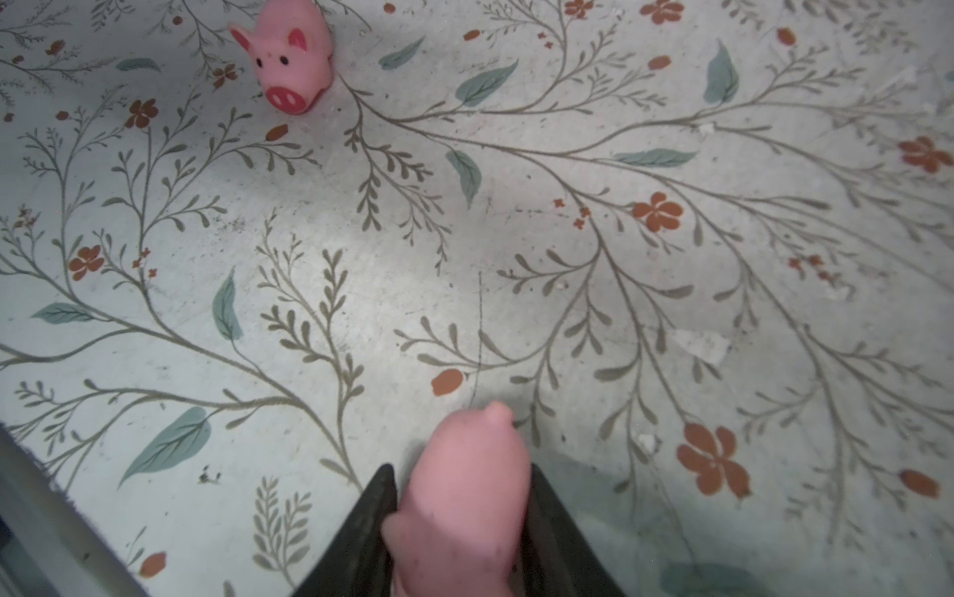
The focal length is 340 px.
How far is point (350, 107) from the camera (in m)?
0.154
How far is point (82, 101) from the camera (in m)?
0.182
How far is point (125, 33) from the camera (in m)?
0.197
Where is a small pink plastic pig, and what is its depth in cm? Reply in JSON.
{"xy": [289, 48], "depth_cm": 13.7}
